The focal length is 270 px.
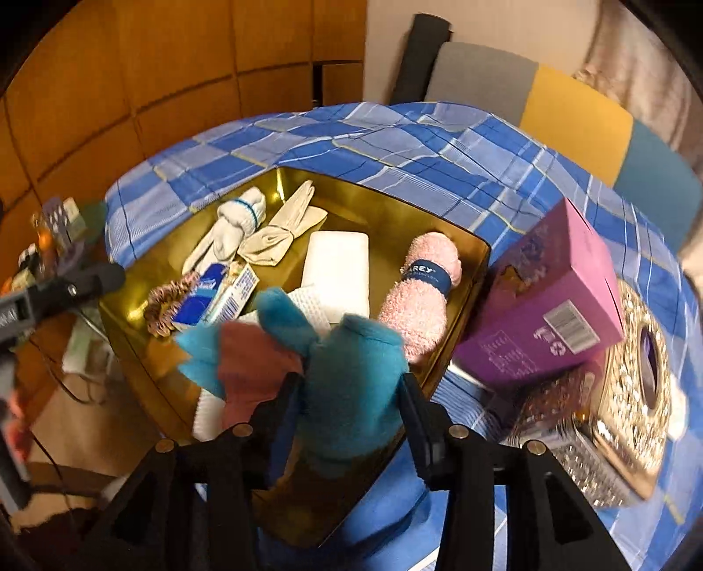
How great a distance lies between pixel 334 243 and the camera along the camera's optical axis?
0.816ft

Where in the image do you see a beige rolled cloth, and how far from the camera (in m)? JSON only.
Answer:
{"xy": [281, 233], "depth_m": 0.252}

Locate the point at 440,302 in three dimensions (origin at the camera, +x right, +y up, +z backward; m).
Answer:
(0.068, 0.003, -0.196)

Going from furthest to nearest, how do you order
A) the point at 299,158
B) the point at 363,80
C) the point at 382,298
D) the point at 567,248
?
the point at 363,80, the point at 299,158, the point at 382,298, the point at 567,248

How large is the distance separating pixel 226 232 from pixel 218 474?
24.8 centimetres

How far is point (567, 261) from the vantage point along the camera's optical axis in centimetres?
9.5

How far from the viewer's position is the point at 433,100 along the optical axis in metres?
0.760

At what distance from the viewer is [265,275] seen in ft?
0.825

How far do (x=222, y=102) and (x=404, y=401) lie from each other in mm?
1064

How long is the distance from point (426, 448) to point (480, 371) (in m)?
0.129

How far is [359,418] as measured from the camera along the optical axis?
4.36 inches

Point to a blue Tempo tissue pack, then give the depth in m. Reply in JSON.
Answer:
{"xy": [211, 292], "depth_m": 0.202}

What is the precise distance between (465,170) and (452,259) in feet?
1.084

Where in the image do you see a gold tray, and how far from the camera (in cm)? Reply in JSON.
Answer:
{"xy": [145, 365], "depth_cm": 19.4}

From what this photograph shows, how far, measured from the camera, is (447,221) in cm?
23.9

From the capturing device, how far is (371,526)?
13.0 cm

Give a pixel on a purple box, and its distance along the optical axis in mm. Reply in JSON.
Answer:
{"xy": [549, 308], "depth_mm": 109}

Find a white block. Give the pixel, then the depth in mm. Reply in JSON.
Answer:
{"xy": [338, 268], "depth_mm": 232}

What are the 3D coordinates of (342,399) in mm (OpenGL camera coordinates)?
(-3, -40, -112)

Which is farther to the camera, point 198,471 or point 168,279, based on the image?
point 168,279

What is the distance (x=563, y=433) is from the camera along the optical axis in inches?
3.81

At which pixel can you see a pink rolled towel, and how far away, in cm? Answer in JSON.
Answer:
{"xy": [422, 294], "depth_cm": 19.6}

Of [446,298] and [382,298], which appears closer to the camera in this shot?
[446,298]
